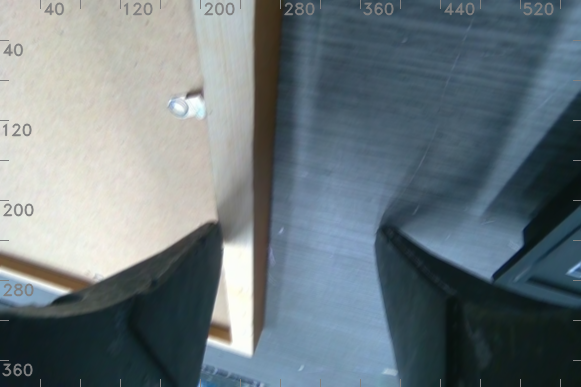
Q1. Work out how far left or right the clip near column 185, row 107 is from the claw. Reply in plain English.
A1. Just about 0.035 m to the left.

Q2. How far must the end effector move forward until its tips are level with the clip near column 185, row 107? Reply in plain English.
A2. 0.012 m or so.

